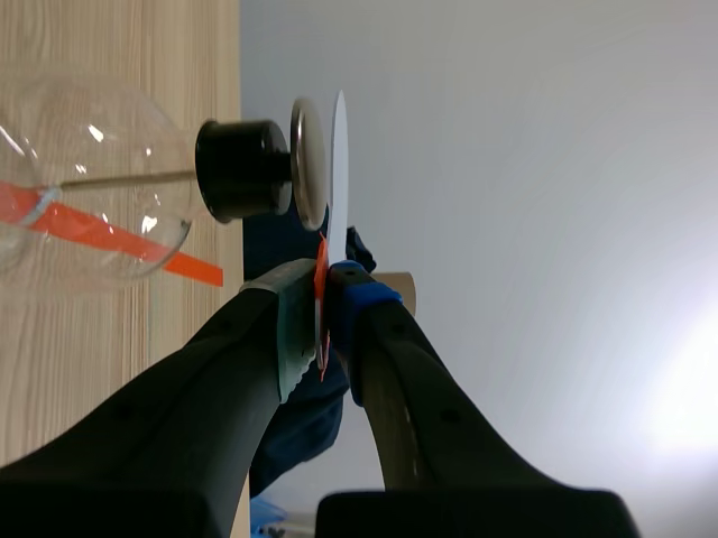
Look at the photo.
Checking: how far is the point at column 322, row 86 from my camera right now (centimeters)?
88.1 cm.

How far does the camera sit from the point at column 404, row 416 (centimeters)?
6.9 cm.

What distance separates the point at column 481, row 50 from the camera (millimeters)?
841 mm.

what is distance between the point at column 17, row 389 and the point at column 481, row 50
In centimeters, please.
88.4 cm.

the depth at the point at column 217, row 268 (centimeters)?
44.2 cm.

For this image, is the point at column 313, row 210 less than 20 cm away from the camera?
Yes.

